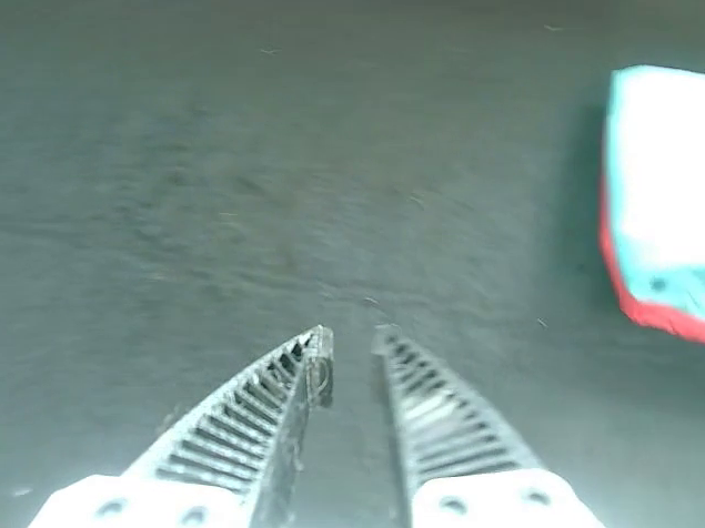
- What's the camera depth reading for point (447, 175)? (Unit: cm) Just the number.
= 25.0
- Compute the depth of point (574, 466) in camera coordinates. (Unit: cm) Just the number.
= 20.0
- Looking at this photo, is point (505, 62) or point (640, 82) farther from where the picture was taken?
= point (505, 62)
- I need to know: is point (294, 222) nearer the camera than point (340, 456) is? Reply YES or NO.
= NO
